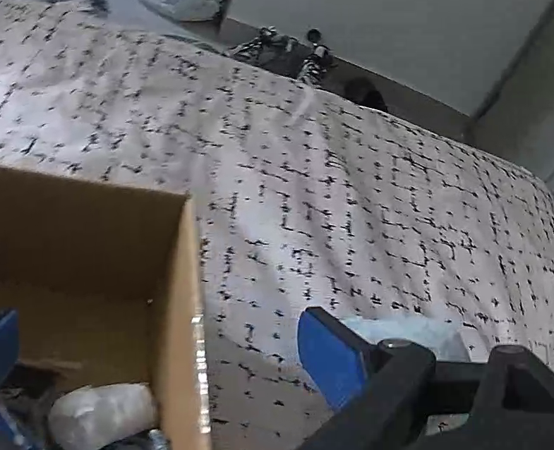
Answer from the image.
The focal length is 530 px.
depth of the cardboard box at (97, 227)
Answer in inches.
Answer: 10.1 in
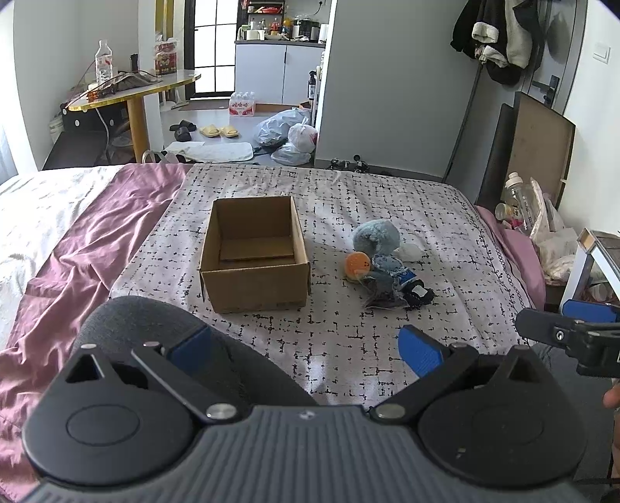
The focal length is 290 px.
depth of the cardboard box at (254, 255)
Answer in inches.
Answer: 20.7 in
